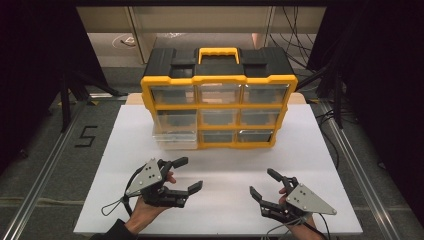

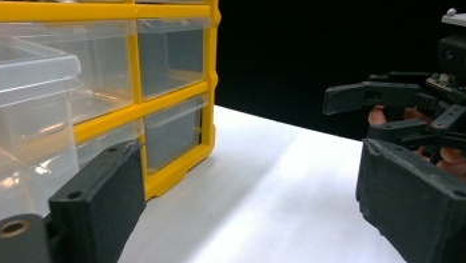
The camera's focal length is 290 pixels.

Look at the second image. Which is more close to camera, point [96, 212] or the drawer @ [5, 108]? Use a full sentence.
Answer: Between point [96, 212] and the drawer @ [5, 108], the one that comes first in depth is point [96, 212].
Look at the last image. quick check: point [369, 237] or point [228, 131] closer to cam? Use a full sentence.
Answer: The nearer to the camera, of point [369, 237] and point [228, 131], is point [369, 237].
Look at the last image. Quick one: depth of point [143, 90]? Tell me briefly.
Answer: The scene depth at point [143, 90] is 11.8 inches.
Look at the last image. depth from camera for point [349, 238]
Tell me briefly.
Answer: The scene depth at point [349, 238] is 12.4 inches.
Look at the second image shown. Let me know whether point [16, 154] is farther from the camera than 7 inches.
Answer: no
